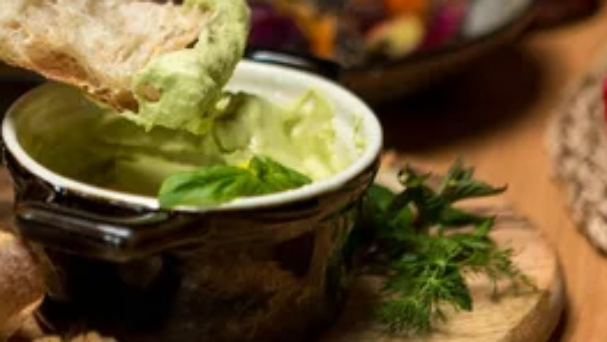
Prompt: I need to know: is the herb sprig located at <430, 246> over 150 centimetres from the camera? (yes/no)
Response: no

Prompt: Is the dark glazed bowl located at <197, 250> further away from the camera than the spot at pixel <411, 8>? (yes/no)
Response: no

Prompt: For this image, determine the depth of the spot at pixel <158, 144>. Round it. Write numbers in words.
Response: eighty centimetres

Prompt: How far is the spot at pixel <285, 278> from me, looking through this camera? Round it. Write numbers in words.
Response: seventy-five centimetres

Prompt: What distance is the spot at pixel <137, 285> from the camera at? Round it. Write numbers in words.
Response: seventy-four centimetres

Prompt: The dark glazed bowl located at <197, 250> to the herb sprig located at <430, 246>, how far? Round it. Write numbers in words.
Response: eleven centimetres

